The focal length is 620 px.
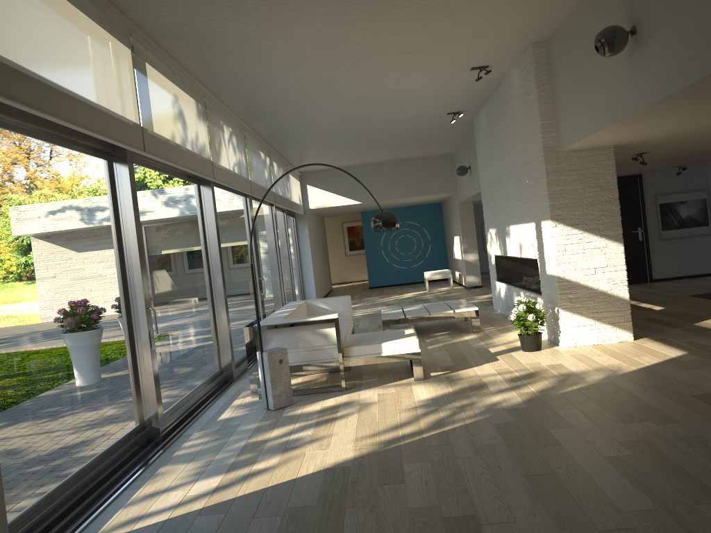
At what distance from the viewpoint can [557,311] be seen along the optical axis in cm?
625

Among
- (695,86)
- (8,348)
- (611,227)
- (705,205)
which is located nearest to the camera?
(8,348)

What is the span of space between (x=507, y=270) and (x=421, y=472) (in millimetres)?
6430

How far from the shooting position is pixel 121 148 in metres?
4.42

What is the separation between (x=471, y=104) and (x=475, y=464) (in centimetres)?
635

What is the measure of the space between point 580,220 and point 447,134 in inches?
209

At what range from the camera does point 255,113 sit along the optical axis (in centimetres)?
774

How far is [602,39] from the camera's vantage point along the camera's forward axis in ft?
13.5

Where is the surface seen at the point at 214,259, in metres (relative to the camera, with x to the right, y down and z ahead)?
(-1.45, 0.01, 6.31)

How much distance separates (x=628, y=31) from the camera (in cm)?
417

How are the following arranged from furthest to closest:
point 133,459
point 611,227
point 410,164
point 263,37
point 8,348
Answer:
point 410,164 > point 611,227 > point 263,37 > point 133,459 > point 8,348

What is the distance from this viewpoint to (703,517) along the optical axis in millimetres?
2487

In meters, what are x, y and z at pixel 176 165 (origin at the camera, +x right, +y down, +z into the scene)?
(-1.49, -0.77, 5.10)

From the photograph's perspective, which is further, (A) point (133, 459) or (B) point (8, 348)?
(A) point (133, 459)

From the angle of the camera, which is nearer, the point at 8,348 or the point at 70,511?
the point at 8,348

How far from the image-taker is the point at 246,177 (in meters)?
7.96

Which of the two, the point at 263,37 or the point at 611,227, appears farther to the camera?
the point at 611,227

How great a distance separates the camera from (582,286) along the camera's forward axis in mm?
6128

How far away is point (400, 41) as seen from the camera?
561 cm

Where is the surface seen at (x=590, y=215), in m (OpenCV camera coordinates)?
(2.33, -0.43, 6.11)

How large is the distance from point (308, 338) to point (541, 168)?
9.56 ft

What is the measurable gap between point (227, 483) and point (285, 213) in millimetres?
8738

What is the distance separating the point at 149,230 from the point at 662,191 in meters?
9.44
